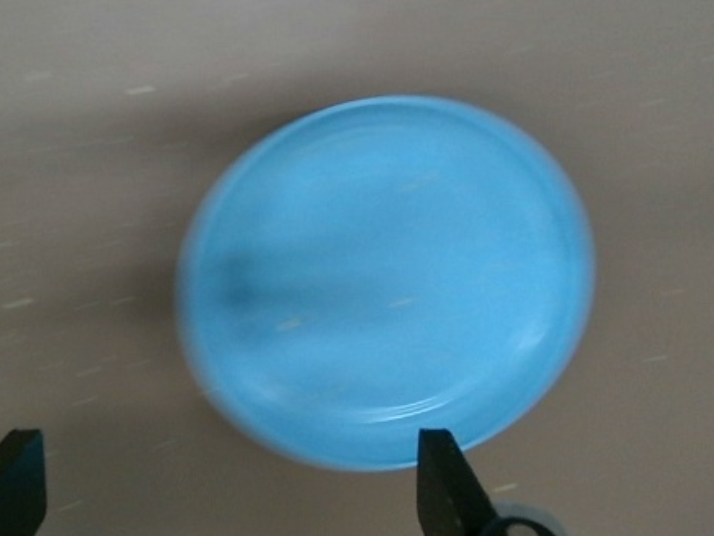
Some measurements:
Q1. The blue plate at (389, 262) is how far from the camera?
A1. 325 millimetres

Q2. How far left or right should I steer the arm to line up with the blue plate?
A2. 70 millimetres right

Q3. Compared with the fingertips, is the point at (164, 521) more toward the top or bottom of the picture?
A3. bottom

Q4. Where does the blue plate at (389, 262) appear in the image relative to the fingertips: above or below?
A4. above

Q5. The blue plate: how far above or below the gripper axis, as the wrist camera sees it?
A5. 18 millimetres up

